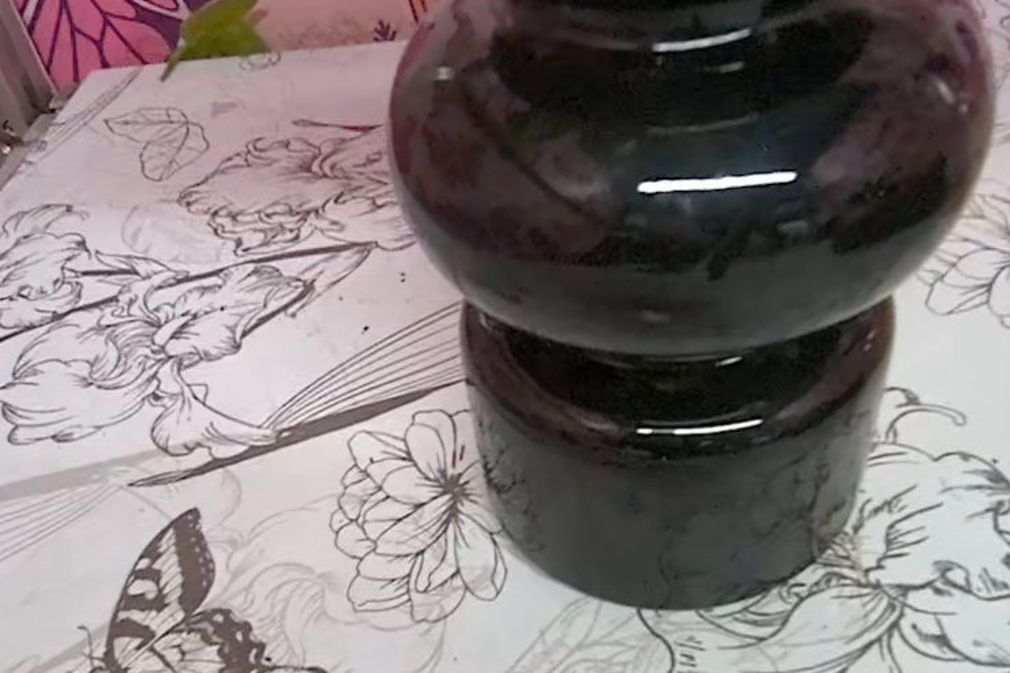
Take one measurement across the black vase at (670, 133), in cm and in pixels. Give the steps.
True size ≈ 9.8 cm
Opposite edges: (391, 133), (988, 133)
Size in the image = 988 − 391 = 597 px
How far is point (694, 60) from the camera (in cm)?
13.2
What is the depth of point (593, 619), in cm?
20.5
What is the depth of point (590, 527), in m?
0.192
